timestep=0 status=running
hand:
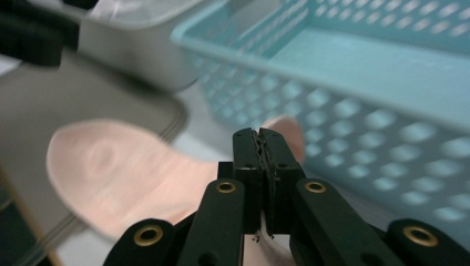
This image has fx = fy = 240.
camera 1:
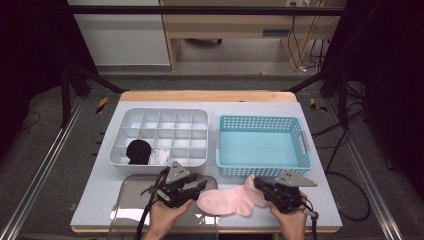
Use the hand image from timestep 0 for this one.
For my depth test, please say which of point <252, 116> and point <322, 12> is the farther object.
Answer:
Point <322, 12>.
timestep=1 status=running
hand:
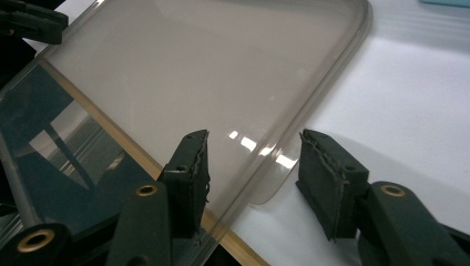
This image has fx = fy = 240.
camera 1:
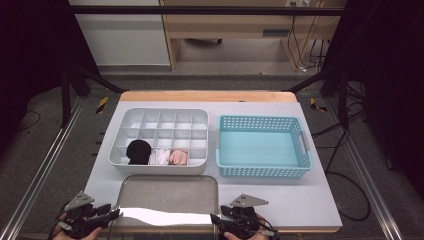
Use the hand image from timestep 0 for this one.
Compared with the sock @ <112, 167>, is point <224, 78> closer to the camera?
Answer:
Yes.
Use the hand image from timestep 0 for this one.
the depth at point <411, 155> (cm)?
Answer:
Approximately 11.1 centimetres.
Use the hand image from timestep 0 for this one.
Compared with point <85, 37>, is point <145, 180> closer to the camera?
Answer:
Yes.
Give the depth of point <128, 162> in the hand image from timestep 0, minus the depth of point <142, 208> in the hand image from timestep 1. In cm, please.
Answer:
13.2 centimetres.
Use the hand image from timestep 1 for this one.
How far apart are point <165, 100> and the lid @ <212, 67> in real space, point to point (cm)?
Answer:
Approximately 4.0 centimetres.
